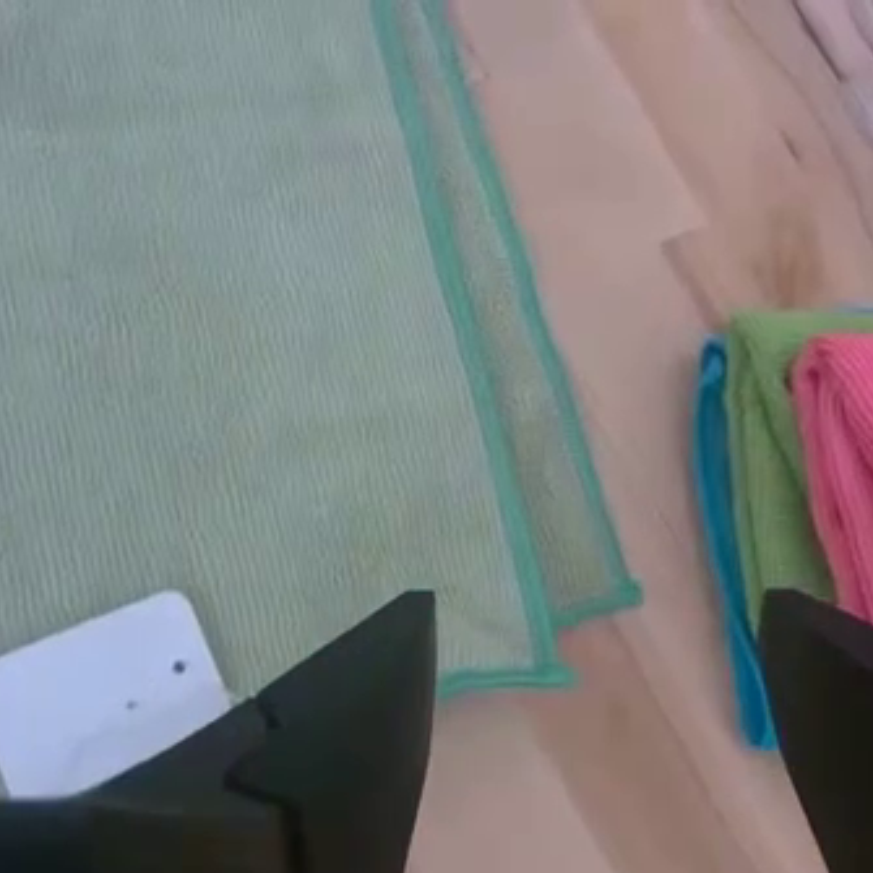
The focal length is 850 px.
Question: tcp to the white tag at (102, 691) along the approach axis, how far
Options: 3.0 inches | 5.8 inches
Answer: 3.0 inches

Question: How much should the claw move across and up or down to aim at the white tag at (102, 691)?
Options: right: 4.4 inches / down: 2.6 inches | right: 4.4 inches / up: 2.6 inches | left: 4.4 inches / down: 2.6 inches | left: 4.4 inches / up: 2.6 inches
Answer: left: 4.4 inches / down: 2.6 inches

